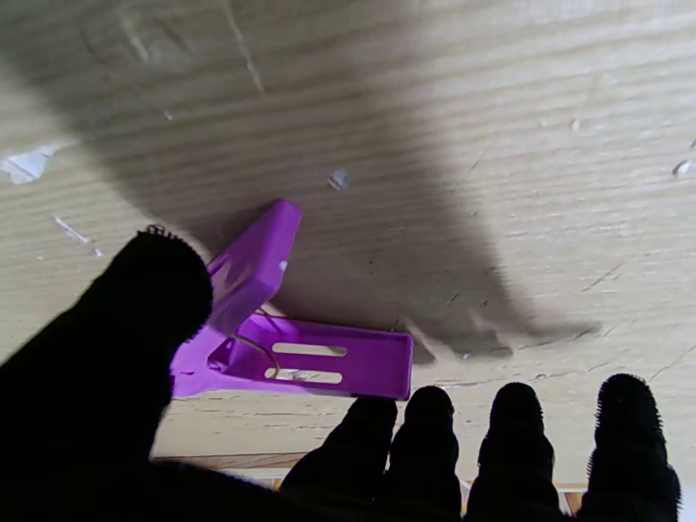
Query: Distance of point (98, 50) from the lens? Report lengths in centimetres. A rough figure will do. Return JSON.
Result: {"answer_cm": 8}
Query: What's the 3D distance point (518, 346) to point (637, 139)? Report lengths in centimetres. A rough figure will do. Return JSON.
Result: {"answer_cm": 11}
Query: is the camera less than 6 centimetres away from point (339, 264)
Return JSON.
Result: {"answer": false}
